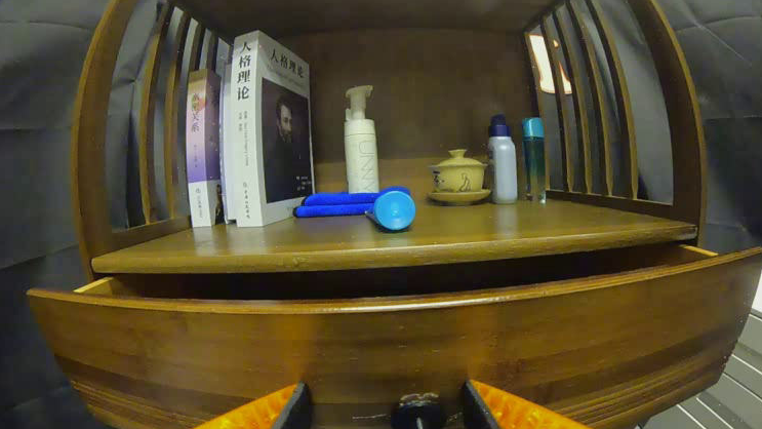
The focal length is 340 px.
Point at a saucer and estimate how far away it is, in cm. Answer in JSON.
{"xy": [453, 198], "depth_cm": 42.8}
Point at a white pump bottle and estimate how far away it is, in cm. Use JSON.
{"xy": [358, 128], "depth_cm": 42.4}
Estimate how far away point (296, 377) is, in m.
0.142
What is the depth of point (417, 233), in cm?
25.6
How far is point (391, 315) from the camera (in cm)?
13.5
